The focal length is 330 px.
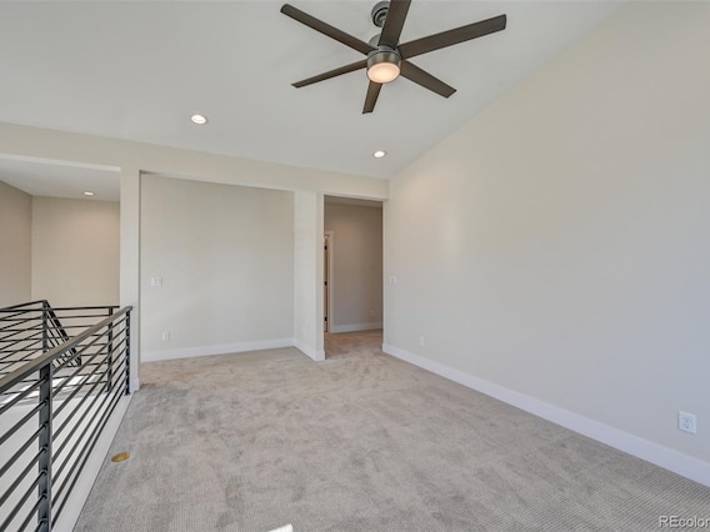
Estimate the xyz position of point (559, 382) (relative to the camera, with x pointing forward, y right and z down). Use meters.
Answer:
(2.93, 1.75, 1.00)

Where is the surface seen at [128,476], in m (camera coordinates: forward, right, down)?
(2.02, -1.44, 1.33)

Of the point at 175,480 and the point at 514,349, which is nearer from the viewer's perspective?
the point at 175,480

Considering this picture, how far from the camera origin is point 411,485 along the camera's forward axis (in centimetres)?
204

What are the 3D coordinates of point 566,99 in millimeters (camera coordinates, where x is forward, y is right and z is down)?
(2876, 1777, -1408)

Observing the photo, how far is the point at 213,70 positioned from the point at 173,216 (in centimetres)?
266

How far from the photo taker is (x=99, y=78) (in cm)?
254

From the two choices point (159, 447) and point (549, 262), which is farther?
point (549, 262)

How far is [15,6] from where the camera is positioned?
1980 mm

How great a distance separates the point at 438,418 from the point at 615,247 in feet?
6.39

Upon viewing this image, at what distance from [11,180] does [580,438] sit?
6964 mm

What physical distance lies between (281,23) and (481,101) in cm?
213

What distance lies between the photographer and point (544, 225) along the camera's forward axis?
120 inches

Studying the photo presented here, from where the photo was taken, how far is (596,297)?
2.69 metres

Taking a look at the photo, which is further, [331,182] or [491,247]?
[331,182]

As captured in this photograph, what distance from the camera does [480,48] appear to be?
2759mm

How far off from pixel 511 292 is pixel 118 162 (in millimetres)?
4201

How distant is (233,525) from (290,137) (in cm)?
343

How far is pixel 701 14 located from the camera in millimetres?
2203

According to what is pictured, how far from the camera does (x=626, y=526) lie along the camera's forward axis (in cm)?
179

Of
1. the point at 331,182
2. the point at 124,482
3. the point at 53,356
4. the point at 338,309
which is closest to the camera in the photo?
the point at 53,356

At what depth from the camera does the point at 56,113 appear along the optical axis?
283 centimetres

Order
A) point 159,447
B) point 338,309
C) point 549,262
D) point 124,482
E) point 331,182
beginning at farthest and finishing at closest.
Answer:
point 338,309
point 331,182
point 549,262
point 159,447
point 124,482
